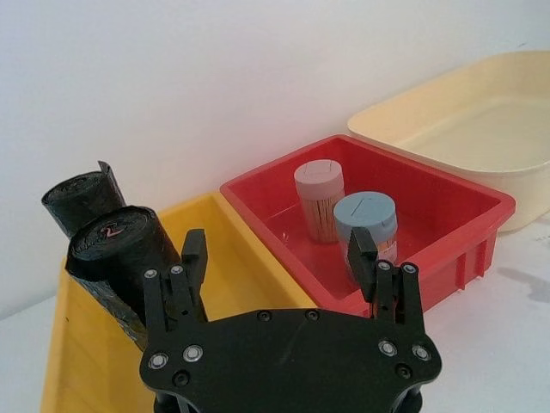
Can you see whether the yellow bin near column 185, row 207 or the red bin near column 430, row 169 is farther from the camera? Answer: yellow bin
